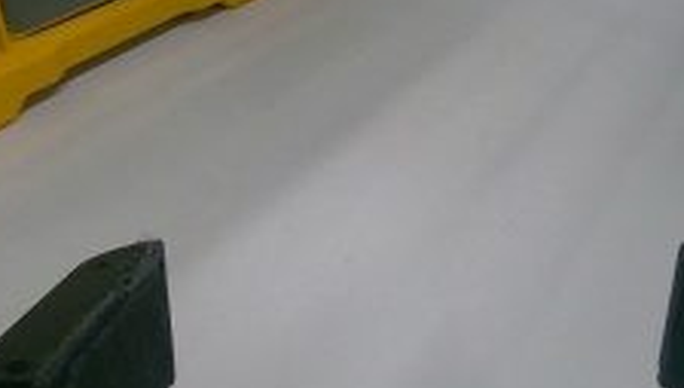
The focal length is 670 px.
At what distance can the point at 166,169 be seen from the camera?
0.28 m

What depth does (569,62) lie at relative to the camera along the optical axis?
380 mm

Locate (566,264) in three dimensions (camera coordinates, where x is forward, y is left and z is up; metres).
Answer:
(0.262, -0.090, -0.028)

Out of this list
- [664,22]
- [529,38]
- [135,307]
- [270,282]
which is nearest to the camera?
[135,307]

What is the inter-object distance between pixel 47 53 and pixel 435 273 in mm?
191

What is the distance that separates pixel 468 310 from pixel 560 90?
0.17 meters

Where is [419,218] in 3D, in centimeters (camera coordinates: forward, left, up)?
(27.3, -3.2, -1.0)

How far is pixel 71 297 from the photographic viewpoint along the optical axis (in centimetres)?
8.1

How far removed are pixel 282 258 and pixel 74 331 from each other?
176 millimetres

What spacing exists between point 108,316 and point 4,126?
243 millimetres

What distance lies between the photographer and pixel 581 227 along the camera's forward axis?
0.28 meters

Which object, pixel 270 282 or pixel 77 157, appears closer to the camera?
pixel 270 282

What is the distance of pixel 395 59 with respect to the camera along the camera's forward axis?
0.36 metres

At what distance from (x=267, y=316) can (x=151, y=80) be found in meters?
0.15

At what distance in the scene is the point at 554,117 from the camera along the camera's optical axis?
33.7 cm

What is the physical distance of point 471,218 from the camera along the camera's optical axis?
0.28m

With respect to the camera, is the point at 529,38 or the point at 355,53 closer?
the point at 355,53

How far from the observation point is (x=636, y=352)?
0.763ft

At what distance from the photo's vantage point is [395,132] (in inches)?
12.36

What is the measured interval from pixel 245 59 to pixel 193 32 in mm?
37

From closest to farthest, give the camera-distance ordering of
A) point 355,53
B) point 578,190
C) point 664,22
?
point 578,190, point 355,53, point 664,22

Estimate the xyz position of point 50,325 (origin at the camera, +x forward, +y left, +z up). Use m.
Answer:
(0.075, 0.033, -0.015)
